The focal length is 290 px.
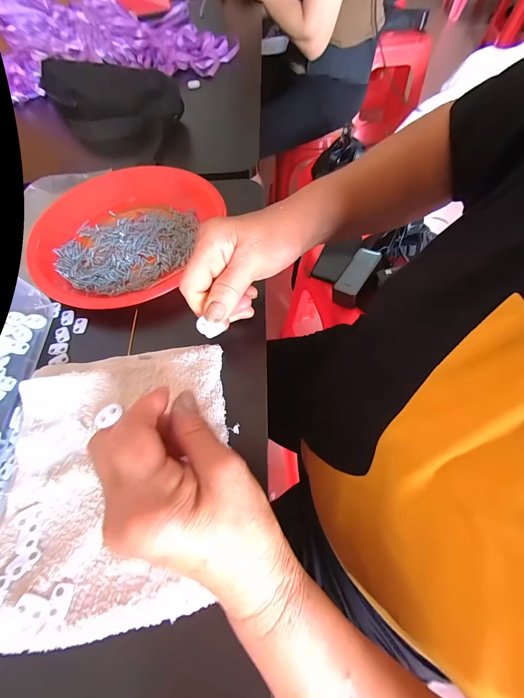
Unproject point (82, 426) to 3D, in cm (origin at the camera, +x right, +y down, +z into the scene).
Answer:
(-15.3, 6.6, 24.3)

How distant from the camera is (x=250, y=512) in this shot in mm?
149

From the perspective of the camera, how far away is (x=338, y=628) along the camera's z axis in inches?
6.24

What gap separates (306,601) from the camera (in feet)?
0.506

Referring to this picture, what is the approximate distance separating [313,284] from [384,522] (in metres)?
0.616

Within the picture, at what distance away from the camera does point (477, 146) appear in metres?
0.258

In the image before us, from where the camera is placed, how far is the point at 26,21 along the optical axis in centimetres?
50.3

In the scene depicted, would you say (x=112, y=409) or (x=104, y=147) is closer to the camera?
(x=112, y=409)

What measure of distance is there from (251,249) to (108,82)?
466 mm

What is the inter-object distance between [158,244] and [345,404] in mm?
312

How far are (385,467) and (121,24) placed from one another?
836mm

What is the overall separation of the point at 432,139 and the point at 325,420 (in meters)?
0.325

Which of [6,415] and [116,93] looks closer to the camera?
[6,415]

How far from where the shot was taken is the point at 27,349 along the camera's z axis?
28.2 centimetres

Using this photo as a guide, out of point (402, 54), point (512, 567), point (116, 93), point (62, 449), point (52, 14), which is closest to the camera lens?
point (512, 567)

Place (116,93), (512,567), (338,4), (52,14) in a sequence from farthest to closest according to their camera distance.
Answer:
1. (338,4)
2. (52,14)
3. (116,93)
4. (512,567)

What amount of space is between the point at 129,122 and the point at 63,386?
420mm

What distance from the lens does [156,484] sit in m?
0.133

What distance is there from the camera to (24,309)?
0.299m

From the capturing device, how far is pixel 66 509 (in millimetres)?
216

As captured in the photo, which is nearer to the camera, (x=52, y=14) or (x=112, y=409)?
(x=112, y=409)

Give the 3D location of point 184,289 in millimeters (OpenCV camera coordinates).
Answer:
(-62, -47, 227)

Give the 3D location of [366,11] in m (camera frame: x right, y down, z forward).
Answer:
(0.283, -0.915, 0.774)
